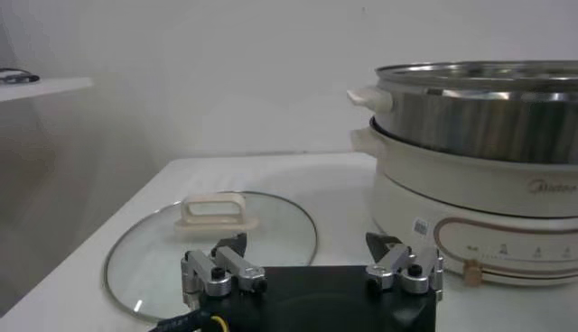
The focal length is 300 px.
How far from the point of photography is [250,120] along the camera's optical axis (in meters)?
0.722

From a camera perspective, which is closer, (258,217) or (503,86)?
(503,86)

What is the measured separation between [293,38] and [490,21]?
432 mm

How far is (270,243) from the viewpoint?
41.3cm

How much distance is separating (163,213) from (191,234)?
94mm

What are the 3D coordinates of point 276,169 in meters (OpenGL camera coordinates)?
(-0.034, -0.001, -0.662)

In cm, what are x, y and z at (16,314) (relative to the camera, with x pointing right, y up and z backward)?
(-29.4, -15.5, -31.5)

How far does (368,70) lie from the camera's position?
2.231 ft

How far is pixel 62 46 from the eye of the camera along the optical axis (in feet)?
2.162

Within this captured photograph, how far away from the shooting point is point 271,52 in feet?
2.184

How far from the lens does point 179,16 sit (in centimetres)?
63.7

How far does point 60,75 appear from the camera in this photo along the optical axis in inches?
26.84

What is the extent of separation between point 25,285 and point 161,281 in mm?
901

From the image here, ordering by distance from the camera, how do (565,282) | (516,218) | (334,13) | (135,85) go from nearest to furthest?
(516,218)
(565,282)
(334,13)
(135,85)

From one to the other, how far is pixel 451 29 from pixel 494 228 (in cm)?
53.0

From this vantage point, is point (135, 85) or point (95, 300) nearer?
point (95, 300)

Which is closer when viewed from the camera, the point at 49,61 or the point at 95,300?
the point at 95,300

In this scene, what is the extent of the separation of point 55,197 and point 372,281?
941 mm

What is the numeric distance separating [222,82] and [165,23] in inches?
6.65

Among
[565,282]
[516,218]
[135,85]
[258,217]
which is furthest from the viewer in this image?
[135,85]

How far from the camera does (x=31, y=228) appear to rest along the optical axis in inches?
32.77

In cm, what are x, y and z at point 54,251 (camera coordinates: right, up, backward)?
(-69.9, -24.3, -86.5)

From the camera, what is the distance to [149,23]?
0.642 meters
